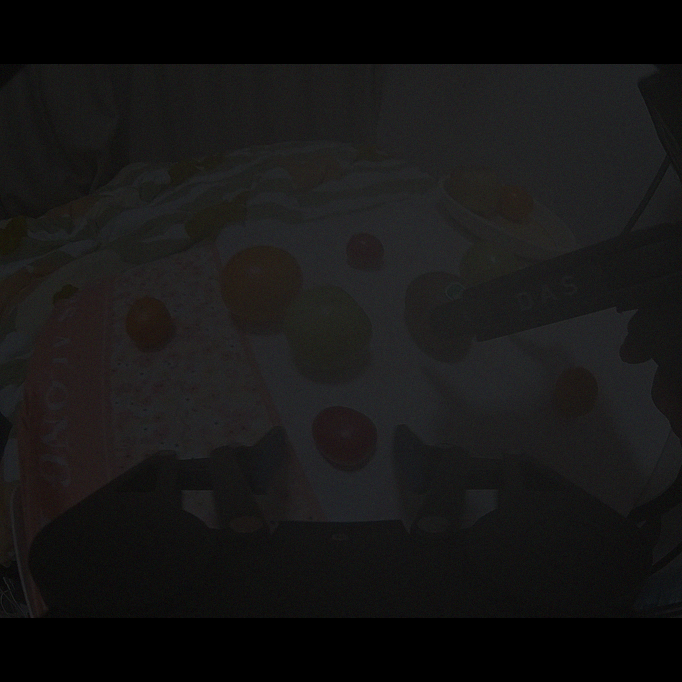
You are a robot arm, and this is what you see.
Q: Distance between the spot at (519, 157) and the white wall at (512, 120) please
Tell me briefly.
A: ~13.0 cm
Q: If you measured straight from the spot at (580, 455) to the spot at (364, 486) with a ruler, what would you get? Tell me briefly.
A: Just about 16.0 cm.
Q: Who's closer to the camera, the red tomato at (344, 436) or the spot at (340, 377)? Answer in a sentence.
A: That would be the red tomato at (344, 436).
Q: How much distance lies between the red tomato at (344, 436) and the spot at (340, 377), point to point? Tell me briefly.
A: 5.5 cm or so.
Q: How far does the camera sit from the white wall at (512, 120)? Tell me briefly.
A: Roughly 65.2 cm from the viewpoint.
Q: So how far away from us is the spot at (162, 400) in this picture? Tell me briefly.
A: 18.1 cm from the camera.
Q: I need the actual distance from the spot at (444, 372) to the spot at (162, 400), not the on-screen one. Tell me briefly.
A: Close to 18.8 cm.
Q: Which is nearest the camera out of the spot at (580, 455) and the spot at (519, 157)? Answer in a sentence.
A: The spot at (580, 455) is the nearer one.
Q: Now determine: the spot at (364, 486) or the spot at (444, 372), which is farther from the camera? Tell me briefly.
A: the spot at (444, 372)
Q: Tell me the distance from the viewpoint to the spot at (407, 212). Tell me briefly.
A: Estimated at 35.0 cm.
